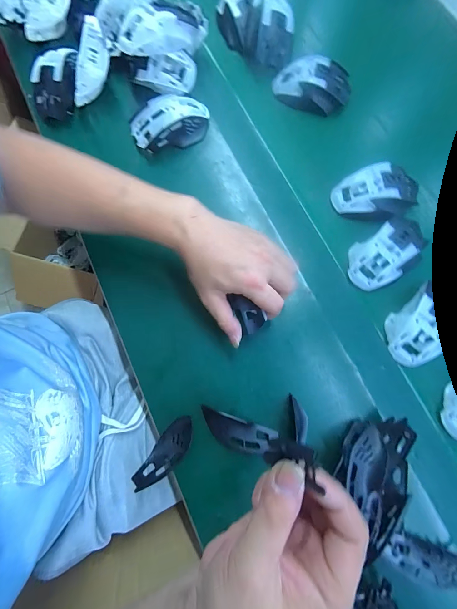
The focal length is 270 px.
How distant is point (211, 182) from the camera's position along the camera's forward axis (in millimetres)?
391

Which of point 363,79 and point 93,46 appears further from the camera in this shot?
point 363,79

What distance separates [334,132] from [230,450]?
119.3 centimetres

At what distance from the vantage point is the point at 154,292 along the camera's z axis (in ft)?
1.203

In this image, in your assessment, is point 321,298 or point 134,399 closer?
point 321,298

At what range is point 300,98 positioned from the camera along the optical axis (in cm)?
41.7

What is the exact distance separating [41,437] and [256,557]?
0.873 ft

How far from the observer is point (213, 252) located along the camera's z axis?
10.63 inches

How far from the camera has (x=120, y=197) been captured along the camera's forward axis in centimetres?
27.2

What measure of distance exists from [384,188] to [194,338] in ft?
1.052

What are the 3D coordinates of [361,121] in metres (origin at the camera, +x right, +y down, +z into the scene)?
(0.486, -0.666, 0.988)

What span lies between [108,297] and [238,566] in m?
0.322

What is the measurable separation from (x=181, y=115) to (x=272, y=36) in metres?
0.198

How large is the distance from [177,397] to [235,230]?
21.2cm

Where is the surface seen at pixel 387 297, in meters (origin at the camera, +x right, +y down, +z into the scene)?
(0.212, -0.009, 0.362)

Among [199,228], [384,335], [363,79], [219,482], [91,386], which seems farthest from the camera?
[363,79]

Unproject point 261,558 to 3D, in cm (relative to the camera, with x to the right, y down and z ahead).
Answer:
(1.9, 14.1, 15.1)

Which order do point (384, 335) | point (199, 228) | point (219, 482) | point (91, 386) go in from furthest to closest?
point (91, 386), point (384, 335), point (219, 482), point (199, 228)

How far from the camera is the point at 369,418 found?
320 mm

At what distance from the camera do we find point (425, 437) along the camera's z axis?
0.311m

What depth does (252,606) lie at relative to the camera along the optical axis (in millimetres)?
149

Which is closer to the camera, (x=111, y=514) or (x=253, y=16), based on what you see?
(x=111, y=514)

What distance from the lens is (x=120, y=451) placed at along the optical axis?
0.368 metres
